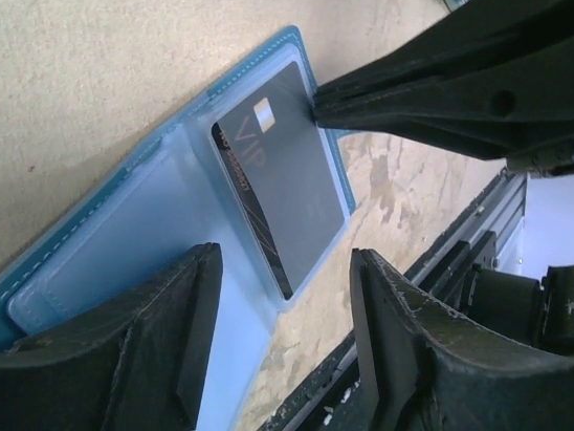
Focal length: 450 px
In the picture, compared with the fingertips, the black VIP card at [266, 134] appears higher.
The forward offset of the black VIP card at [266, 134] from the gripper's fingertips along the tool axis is 46 mm.
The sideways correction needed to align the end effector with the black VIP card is 8 mm to the left.
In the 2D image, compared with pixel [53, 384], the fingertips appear higher.
